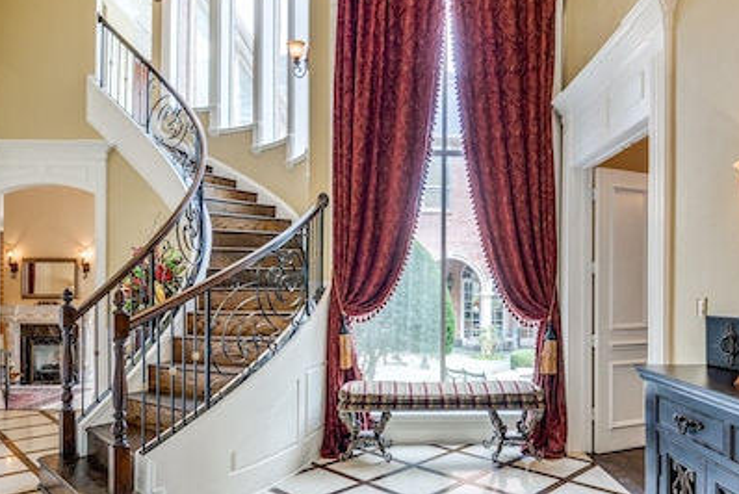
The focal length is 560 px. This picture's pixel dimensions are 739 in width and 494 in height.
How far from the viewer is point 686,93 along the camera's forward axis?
8.91 feet

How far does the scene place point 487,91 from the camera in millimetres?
4518

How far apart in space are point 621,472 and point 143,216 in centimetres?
525

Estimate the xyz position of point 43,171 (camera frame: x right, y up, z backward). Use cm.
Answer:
(-344, 78, -639)

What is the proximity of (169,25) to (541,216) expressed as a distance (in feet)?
21.0

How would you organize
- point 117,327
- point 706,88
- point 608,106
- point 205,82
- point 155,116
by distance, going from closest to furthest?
point 706,88 → point 117,327 → point 608,106 → point 155,116 → point 205,82

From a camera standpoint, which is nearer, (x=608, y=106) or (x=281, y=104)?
(x=608, y=106)

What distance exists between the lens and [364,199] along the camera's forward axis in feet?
15.0

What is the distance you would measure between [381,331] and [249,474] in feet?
5.65

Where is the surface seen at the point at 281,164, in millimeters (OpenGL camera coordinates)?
(-966, 910, -6502)

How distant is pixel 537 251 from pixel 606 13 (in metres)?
1.75

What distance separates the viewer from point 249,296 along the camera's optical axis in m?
5.00

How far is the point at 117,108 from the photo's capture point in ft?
20.7

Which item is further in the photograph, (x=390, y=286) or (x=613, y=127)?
(x=390, y=286)

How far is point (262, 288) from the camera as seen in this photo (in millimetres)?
4734

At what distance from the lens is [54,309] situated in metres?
9.18

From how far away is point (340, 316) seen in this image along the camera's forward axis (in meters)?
4.46

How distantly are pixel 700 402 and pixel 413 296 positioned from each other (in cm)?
325

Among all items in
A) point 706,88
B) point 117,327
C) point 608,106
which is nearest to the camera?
point 706,88

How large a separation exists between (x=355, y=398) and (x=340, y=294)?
842mm

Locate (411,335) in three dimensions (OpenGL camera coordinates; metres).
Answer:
(0.38, -0.78, -4.88)

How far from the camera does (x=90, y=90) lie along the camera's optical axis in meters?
6.40
